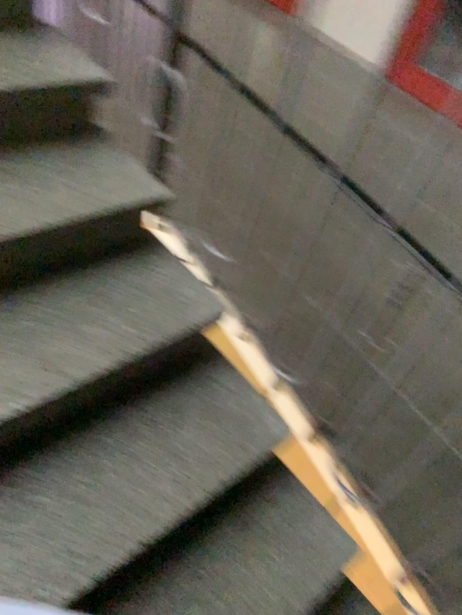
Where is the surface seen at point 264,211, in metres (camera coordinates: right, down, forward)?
(0.20, -0.52, 2.92)

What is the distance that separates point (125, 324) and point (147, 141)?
226cm

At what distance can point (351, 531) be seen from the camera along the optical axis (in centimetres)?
198

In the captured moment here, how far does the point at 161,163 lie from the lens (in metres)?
3.16

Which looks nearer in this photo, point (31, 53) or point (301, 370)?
point (31, 53)

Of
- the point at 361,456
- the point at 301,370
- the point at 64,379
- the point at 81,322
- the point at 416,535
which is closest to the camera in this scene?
the point at 64,379

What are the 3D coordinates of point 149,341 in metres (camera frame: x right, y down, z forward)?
(-0.19, 0.09, 1.18)

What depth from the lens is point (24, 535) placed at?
0.96 m

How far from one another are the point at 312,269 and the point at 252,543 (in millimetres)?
1616

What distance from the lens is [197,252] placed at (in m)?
2.53

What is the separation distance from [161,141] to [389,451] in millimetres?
2276

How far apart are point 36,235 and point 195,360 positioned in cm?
48

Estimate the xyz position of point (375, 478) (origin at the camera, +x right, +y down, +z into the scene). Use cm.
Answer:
(55, 67, 192)

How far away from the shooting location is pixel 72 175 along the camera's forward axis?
1.26 m

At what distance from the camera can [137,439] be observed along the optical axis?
1146mm

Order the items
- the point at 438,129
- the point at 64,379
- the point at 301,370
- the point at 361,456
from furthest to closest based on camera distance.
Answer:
the point at 438,129 → the point at 301,370 → the point at 361,456 → the point at 64,379

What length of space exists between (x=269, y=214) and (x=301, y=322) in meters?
0.82

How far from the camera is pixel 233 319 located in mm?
2316

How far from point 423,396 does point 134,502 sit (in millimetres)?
1564

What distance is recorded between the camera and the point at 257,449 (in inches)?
48.3

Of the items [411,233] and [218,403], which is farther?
[411,233]

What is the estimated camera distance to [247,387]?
1.37 metres
